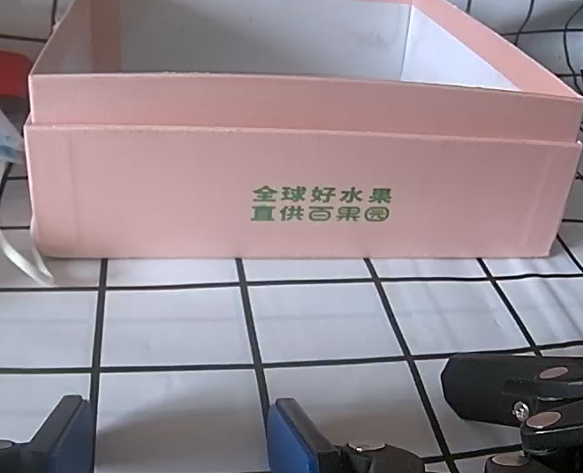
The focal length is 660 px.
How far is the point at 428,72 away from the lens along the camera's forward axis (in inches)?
14.23

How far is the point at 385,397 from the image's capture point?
0.189 metres

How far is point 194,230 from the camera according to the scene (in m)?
0.230

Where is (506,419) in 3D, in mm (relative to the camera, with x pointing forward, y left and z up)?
(177, -63, -51)

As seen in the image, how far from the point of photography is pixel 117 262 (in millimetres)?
230

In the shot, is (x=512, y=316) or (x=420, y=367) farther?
(x=512, y=316)

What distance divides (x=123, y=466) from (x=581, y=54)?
438 millimetres

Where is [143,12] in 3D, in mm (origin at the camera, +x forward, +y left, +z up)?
(357, 82, 129)

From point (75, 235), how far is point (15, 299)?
0.108 feet

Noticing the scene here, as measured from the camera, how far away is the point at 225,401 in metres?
0.182

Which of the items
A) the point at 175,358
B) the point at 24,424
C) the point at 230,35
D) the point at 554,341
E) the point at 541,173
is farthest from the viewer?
the point at 230,35

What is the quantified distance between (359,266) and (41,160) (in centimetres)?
12.0

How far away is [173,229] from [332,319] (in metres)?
0.063

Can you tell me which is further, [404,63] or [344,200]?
[404,63]

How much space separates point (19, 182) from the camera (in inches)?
10.50

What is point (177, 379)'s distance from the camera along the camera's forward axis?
0.611ft

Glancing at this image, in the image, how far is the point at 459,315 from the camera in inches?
8.85
